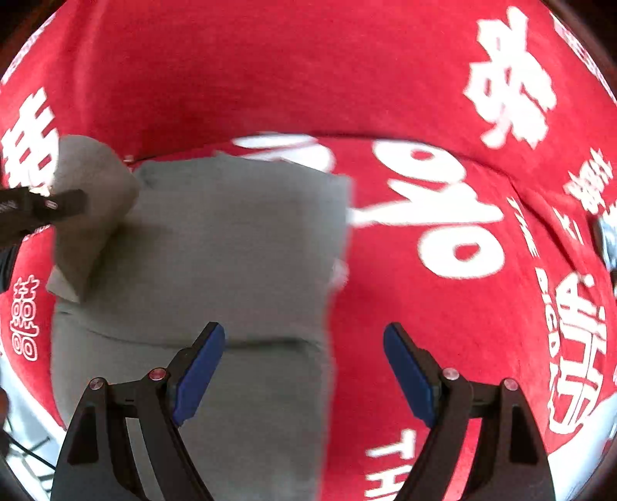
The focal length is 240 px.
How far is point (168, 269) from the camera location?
0.196 metres

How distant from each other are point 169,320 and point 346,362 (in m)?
0.155

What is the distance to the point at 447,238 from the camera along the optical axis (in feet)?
0.749

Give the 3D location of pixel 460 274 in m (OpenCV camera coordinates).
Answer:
(0.165, 0.014, 0.212)

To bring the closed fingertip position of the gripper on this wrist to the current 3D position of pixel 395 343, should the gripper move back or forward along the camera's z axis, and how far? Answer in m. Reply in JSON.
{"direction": "back", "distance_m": 0.033}

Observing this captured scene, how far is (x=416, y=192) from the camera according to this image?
0.252 m

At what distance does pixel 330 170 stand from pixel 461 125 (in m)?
0.197

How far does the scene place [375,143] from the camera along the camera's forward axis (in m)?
0.282

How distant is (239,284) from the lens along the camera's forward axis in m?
0.188

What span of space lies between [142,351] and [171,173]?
0.755 feet

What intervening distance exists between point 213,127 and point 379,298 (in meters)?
0.311

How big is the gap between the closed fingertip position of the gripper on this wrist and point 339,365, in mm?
81

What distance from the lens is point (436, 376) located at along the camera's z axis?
0.070 m

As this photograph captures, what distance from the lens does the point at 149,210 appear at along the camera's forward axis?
233mm

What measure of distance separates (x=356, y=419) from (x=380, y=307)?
0.339 ft

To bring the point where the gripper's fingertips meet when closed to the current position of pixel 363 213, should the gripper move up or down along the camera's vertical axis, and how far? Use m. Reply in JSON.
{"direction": "up", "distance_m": 0.087}

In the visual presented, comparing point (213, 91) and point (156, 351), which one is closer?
point (156, 351)

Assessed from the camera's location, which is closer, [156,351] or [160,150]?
[156,351]

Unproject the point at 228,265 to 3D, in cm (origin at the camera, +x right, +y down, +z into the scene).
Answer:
(-6.4, 0.3, 19.6)

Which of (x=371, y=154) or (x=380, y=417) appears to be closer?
(x=380, y=417)

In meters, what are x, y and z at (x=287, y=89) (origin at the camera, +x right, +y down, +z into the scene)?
(-0.020, -0.208, 0.233)

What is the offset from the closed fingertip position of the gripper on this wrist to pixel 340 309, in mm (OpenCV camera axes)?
(31, 6, 77)

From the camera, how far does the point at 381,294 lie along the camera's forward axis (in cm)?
20.9

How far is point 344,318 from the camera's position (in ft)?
0.665

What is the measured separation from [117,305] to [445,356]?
1.048 feet
